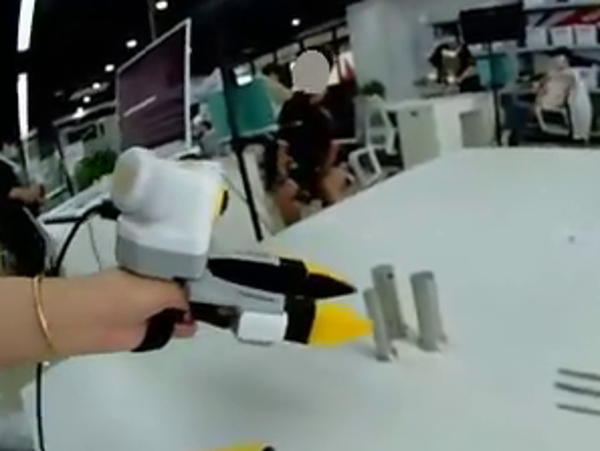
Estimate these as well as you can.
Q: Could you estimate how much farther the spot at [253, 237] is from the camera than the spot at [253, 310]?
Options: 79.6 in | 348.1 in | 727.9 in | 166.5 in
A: 79.6 in
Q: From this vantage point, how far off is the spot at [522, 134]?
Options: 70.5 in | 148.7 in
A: 148.7 in
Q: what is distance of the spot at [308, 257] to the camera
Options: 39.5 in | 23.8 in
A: 23.8 in
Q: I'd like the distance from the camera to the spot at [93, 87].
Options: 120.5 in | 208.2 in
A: 208.2 in
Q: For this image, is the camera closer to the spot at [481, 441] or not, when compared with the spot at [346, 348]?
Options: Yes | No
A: Yes
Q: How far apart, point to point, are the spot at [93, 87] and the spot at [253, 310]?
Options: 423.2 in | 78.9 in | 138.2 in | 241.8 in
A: 241.8 in
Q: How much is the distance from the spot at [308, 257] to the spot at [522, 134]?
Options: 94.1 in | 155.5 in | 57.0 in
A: 155.5 in
